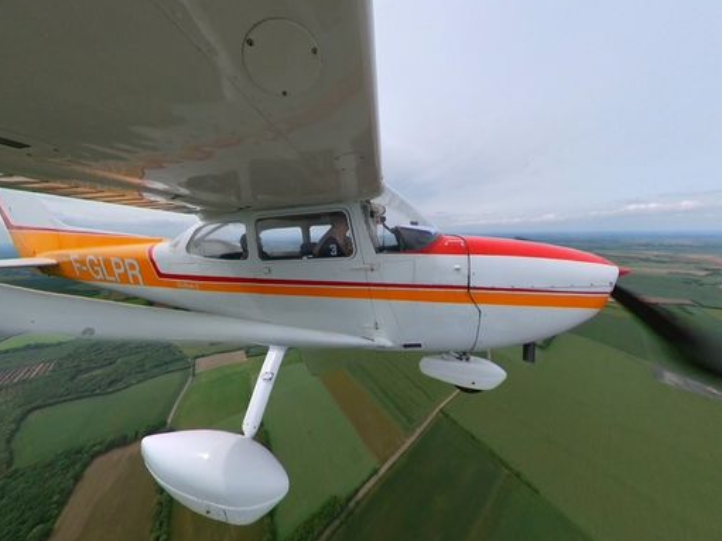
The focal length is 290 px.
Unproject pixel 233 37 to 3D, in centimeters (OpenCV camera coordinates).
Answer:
(-26, -48, 58)

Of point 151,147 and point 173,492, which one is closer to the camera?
point 151,147

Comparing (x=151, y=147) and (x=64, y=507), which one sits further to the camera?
(x=64, y=507)

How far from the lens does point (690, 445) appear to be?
8.90m

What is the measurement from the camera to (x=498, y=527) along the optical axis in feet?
21.4

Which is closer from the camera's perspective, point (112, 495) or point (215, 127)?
point (215, 127)

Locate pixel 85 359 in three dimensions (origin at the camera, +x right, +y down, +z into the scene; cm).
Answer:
(-1544, 495, 1546)

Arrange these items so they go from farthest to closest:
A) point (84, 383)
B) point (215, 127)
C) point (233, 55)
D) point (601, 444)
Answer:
point (84, 383)
point (601, 444)
point (215, 127)
point (233, 55)

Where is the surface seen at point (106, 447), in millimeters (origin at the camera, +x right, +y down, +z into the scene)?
(-8073, 5564, 8807)

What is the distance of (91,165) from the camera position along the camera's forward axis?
126cm

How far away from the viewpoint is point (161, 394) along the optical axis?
11124 millimetres

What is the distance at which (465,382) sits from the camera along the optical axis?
2402 mm

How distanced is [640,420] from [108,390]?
19.9 metres

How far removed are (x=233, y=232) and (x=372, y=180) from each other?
1.21m

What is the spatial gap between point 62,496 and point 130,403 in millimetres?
3962

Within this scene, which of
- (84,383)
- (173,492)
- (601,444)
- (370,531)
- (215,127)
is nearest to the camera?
(215,127)

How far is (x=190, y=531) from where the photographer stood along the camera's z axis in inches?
244

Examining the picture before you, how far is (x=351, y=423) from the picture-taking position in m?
8.86

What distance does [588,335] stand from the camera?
15.0 m

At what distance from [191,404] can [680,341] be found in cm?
1224

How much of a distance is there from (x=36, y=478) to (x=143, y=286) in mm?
10767

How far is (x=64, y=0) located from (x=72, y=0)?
1 centimetres

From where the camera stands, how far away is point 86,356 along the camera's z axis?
1589cm
